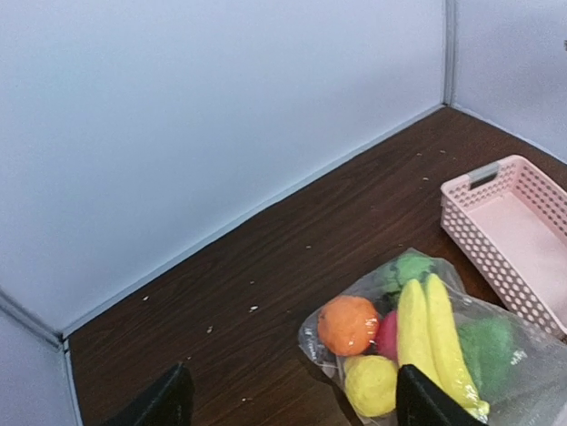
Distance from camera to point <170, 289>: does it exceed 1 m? no
